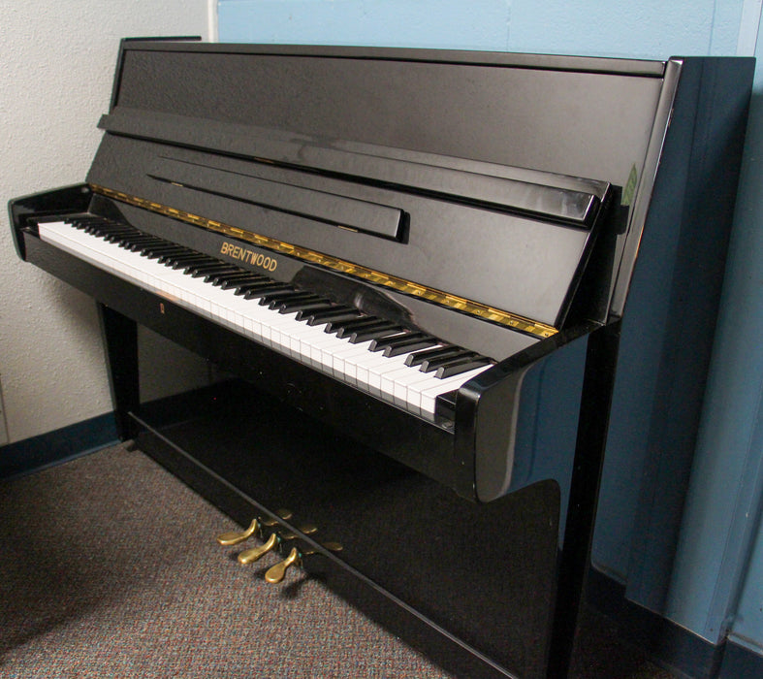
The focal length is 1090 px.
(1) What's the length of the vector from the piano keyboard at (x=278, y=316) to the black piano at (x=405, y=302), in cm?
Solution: 23
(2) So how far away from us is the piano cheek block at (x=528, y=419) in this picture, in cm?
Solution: 162
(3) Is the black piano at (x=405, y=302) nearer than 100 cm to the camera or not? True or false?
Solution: false
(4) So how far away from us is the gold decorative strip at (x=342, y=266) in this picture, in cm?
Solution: 203
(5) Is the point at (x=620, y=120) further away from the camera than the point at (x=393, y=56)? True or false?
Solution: false
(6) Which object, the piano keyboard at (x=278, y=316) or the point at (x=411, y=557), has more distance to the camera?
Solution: point at (x=411, y=557)
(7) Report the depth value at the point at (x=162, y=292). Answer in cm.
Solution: 215
